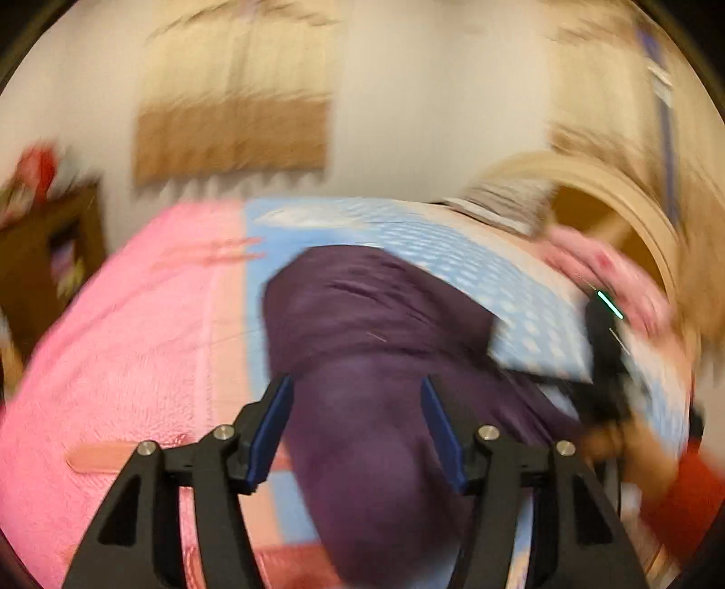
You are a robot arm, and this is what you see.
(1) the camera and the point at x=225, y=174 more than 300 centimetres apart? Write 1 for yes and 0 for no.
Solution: 0
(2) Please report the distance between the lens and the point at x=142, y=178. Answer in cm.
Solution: about 141.3 centimetres
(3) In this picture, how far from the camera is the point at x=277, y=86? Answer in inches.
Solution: about 56.8 inches
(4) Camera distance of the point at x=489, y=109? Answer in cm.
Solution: about 145.4 centimetres
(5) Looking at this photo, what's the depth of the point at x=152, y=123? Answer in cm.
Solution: about 122.5 centimetres
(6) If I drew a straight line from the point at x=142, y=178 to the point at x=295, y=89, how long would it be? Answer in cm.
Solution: about 129.2 centimetres
